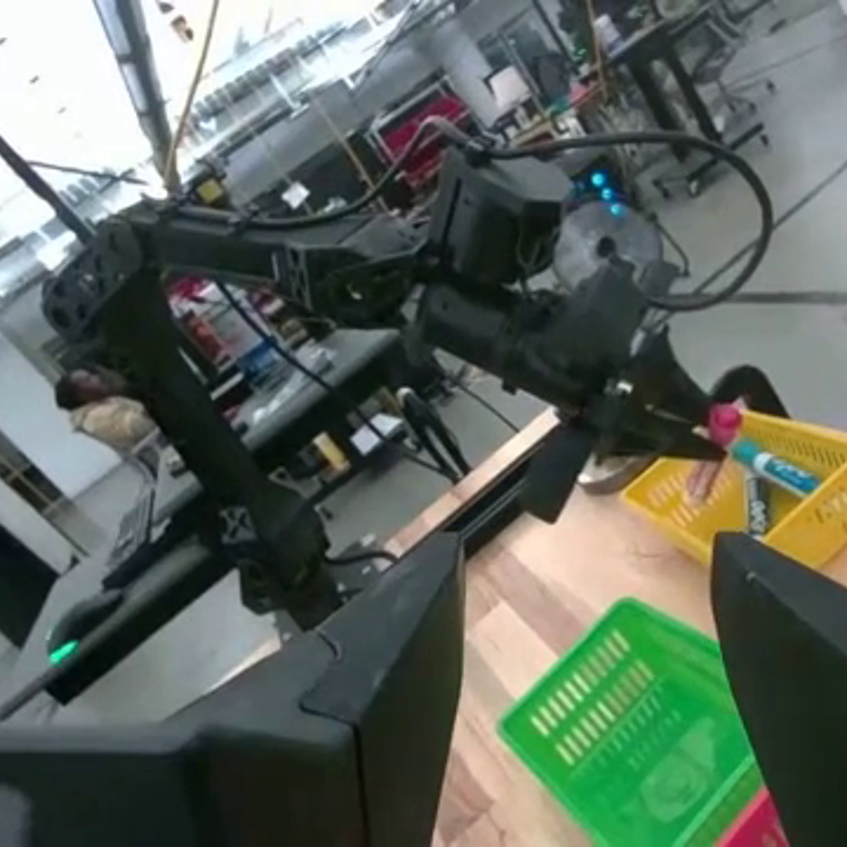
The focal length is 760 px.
### Should the TCP slide left or right to align with the pink marker at (725, 422)?
Right.

### How far is the yellow basket at (819, 521) in front of your fingers, counting only the direction they point? I need it in mm.
317 mm.

### left or right of the jaws: the yellow basket at (819, 521)
Right.

